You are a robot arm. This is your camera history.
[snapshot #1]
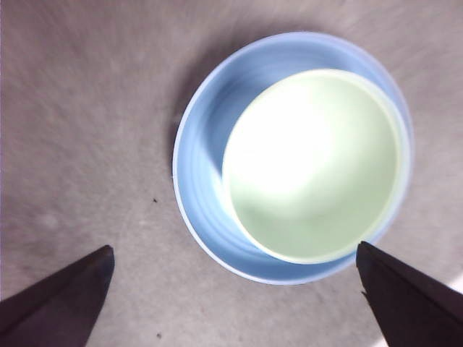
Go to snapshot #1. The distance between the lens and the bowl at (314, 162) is 0.292 metres.
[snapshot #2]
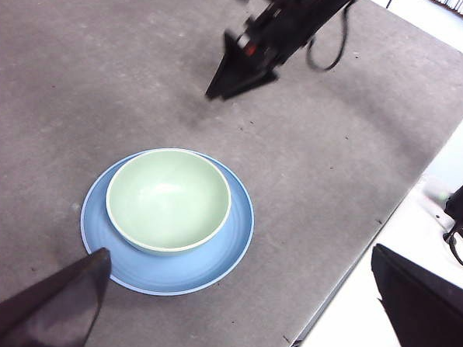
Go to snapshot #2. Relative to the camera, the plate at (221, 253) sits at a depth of 0.419 metres.
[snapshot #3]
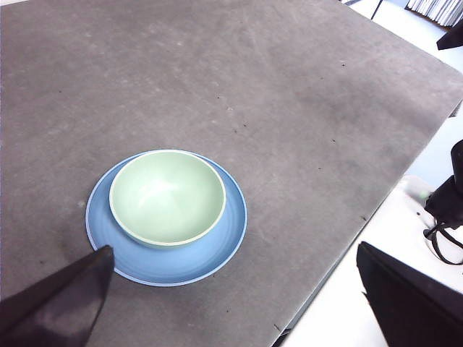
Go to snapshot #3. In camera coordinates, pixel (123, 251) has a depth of 0.395 metres.
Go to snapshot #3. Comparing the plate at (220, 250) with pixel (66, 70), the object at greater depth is pixel (66, 70).
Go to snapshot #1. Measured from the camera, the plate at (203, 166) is 0.268 metres away.
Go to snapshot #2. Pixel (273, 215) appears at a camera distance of 0.477 metres.
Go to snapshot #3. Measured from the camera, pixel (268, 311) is 0.394 metres away.
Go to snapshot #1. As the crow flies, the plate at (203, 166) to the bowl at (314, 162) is 0.099 metres.
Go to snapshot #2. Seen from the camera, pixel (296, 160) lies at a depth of 0.545 metres.
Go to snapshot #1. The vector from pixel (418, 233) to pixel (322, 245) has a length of 0.137 metres.
